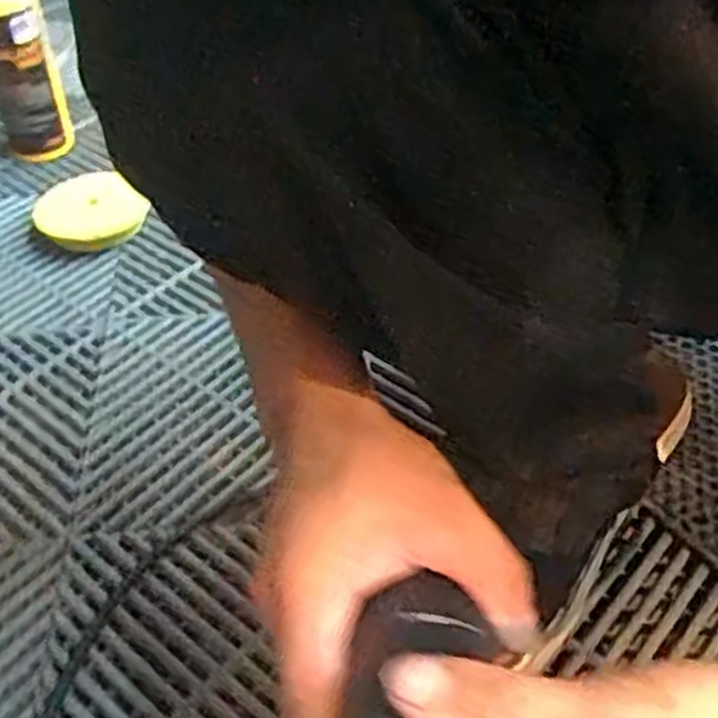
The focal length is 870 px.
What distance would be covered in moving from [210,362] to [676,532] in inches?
13.25

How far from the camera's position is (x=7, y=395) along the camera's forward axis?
63.0 centimetres

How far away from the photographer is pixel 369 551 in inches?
12.55

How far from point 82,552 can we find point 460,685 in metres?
0.344

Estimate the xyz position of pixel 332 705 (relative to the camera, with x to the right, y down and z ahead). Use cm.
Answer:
(-0.9, 11.8, 29.2)

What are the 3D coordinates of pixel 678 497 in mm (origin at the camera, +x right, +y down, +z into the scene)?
(195, 85, 543)

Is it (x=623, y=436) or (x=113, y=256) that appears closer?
(x=623, y=436)

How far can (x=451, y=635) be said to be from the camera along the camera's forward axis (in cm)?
30.7

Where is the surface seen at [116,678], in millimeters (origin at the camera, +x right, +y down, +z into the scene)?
(-134, 177, 473)

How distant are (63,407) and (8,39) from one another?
35.5 cm

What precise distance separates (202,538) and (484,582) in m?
0.263

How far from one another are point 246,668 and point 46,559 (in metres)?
0.150

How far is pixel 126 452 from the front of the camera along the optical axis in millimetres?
586

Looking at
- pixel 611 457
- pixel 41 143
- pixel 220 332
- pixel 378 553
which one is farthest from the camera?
pixel 41 143

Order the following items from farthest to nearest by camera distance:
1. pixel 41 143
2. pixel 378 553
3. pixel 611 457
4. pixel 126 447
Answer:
pixel 41 143, pixel 126 447, pixel 611 457, pixel 378 553

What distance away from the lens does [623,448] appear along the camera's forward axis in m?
0.454

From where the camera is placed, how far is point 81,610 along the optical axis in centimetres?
50.1

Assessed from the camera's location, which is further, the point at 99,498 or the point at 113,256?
the point at 113,256

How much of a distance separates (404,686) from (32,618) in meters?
0.325

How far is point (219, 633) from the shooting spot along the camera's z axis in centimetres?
48.8

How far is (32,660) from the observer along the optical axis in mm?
481

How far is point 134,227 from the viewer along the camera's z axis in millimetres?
754
